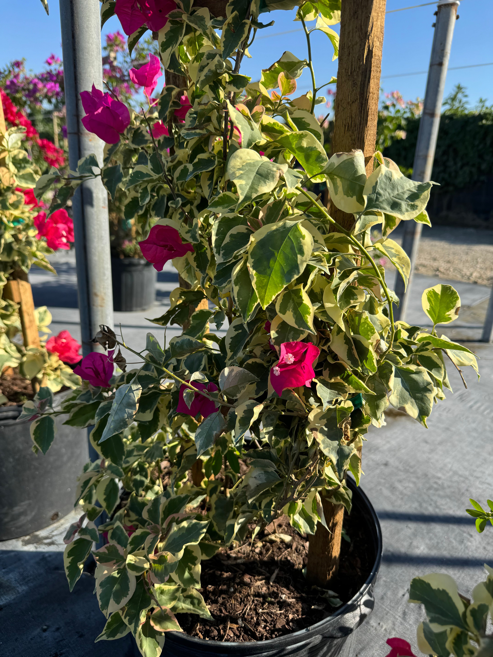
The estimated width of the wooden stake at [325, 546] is 4.7 centimeters.
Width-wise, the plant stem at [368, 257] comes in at 0.4 centimeters.
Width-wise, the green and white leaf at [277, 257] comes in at 5.4 centimeters.
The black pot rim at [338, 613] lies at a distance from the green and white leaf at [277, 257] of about 50.4 centimeters.
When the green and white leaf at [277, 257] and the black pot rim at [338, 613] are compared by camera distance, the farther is the black pot rim.
